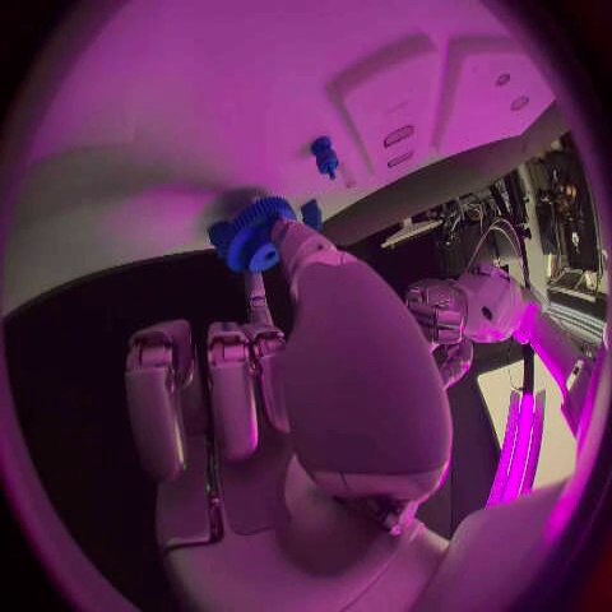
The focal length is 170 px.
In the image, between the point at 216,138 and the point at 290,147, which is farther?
the point at 290,147

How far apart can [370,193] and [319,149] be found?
0.451ft

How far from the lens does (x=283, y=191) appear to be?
0.425 ft

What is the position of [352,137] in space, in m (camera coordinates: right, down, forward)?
(0.033, -0.087, 0.088)

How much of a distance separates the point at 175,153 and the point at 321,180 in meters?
0.11

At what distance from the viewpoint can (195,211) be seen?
0.324 ft

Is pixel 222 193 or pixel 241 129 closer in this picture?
pixel 241 129

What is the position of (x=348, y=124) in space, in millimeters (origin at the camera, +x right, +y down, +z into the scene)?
(28, -84, 76)

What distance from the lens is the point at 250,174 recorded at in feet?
0.31

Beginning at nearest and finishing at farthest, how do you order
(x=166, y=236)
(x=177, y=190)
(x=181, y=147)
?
(x=181, y=147) → (x=177, y=190) → (x=166, y=236)

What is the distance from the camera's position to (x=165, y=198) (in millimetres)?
71

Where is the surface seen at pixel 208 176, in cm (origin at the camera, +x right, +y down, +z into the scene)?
(-5.2, -5.8, 7.7)

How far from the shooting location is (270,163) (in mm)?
92

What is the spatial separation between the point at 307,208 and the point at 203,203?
0.10 metres

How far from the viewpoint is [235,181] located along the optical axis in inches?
3.66

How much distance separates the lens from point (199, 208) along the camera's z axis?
0.323ft

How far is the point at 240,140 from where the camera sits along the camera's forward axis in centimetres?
6.6

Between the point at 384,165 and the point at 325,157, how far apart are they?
78mm

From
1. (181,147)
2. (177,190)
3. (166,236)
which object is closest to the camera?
(181,147)

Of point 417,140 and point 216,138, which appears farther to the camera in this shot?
point 417,140

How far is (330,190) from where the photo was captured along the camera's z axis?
15.8cm

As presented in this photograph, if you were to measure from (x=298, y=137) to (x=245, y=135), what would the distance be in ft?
0.10
